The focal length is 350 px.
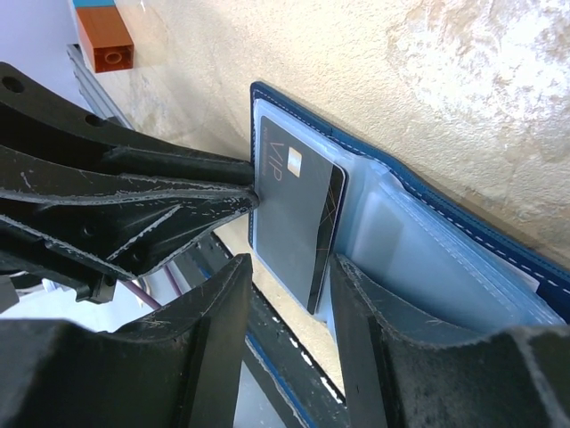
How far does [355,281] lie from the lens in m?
0.11

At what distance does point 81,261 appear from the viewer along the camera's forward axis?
0.17m

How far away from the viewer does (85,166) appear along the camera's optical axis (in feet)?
0.54

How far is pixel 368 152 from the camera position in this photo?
0.12m

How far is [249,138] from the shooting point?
0.19m

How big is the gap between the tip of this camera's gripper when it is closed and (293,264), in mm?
24

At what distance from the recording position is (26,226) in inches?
5.53

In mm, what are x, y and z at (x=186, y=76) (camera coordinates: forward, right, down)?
(224, -68, -92)

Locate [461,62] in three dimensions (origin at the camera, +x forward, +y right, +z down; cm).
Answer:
(8.7, 4.3, -3.9)

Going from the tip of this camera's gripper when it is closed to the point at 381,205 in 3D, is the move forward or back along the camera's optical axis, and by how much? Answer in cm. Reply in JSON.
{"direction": "back", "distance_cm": 3.5}

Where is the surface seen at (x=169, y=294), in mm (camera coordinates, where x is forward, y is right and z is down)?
(512, -179, 110)

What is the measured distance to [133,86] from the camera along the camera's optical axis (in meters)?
0.33

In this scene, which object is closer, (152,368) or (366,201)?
(152,368)

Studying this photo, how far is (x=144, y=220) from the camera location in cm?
16.8

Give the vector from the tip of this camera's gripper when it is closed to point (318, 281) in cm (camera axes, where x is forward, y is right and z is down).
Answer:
(1.2, 1.4, 1.0)

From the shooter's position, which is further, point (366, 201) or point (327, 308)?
point (327, 308)

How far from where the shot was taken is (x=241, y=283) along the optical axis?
0.414ft

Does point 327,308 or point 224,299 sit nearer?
point 224,299

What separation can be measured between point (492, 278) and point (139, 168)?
152 millimetres

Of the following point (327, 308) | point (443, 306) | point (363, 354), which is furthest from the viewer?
point (327, 308)

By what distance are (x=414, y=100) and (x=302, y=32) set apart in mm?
54

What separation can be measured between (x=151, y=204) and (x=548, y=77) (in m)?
0.15

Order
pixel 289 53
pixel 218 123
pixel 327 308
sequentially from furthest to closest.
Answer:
pixel 218 123, pixel 327 308, pixel 289 53

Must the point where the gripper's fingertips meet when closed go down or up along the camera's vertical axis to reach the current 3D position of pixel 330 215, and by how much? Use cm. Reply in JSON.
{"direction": "up", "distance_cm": 1.9}

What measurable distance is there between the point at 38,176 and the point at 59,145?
0.086 feet

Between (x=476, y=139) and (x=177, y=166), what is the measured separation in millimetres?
130

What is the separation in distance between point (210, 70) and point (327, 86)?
0.10m
